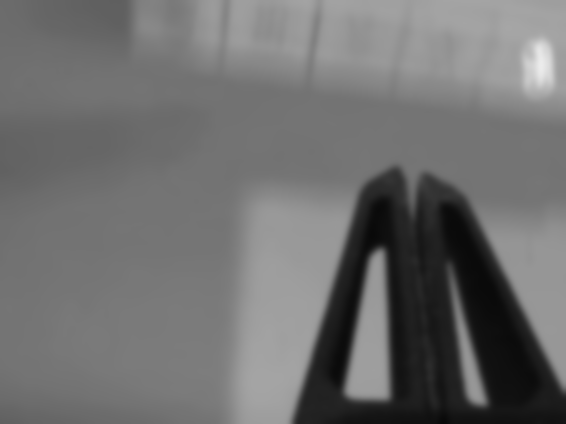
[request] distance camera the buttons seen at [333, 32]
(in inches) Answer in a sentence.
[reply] The buttons seen at [333, 32] appears at a camera distance of 4.9 inches.
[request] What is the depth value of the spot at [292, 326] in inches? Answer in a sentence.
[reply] From where the picture was taken, the spot at [292, 326] is about 8.1 inches away.
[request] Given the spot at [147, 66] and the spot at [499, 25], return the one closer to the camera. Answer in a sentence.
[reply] Measured from the camera, the closer of the spot at [147, 66] and the spot at [499, 25] is the spot at [499, 25].
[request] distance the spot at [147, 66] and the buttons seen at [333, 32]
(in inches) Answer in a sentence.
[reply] A straight line from the spot at [147, 66] to the buttons seen at [333, 32] would be 1.8 inches long.
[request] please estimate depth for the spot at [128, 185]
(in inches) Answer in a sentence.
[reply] The camera is separated from the spot at [128, 185] by 6.8 inches.
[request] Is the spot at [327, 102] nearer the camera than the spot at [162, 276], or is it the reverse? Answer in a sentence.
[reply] Looking at the spot at [327, 102] and the spot at [162, 276], the camera sits closer to the spot at [327, 102].
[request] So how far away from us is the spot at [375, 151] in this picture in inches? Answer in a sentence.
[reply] Along the camera's viewing axis, the spot at [375, 151] is 6.4 inches out.
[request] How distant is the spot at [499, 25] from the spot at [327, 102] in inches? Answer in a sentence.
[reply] In the real scene, the spot at [327, 102] and the spot at [499, 25] are separated by 1.8 inches, point to point.
